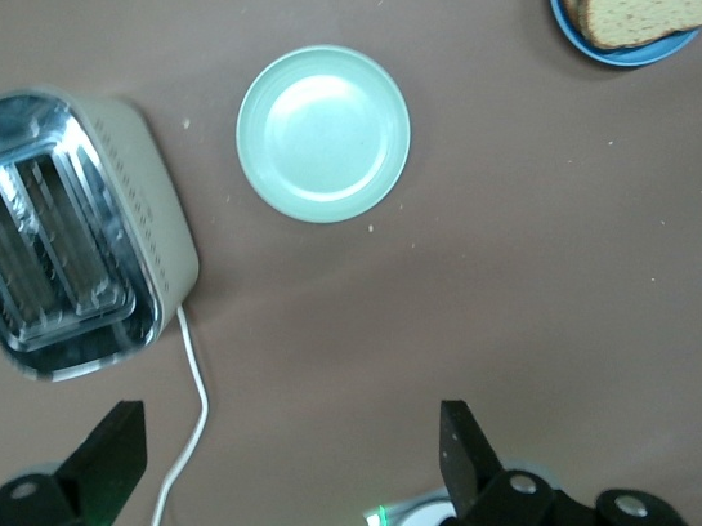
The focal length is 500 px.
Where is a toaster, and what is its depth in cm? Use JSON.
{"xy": [52, 236], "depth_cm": 42.9}
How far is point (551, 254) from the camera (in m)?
0.633
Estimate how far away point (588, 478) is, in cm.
70.0
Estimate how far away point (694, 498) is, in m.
0.713
